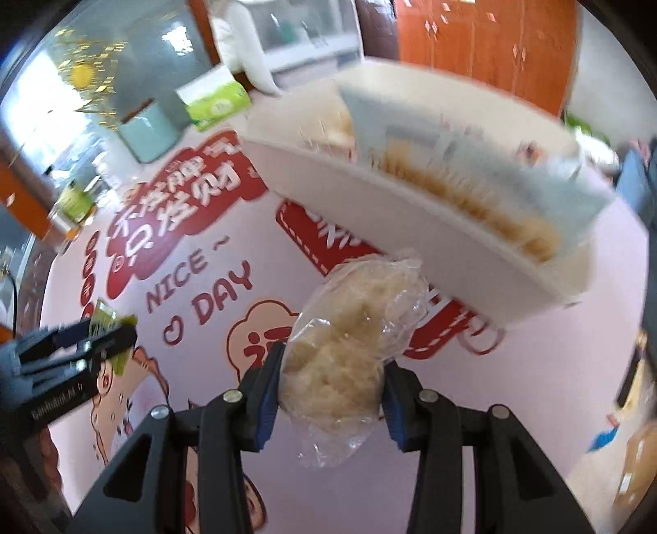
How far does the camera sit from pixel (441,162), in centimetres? 9.4cm
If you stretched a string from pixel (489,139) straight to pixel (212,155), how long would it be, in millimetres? 410mm
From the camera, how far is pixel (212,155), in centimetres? 34.0cm
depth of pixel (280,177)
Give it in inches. 8.4in
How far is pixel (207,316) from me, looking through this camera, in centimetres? 20.5cm
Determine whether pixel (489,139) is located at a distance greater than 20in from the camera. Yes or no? no
